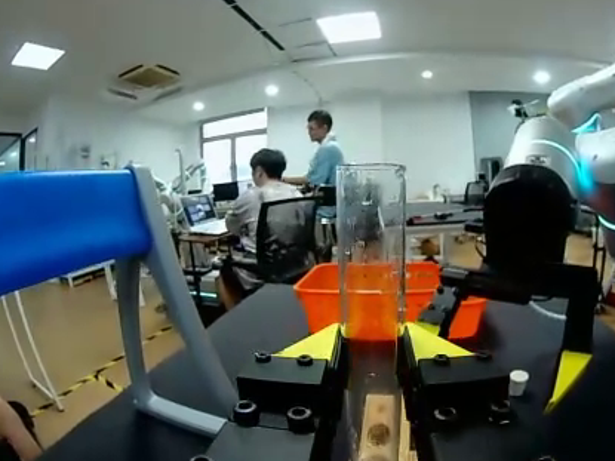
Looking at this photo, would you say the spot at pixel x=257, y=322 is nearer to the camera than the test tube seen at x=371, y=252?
no
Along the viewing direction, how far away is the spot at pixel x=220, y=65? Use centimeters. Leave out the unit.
353
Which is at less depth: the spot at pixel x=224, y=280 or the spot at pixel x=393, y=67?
spot at pixel x=224, y=280
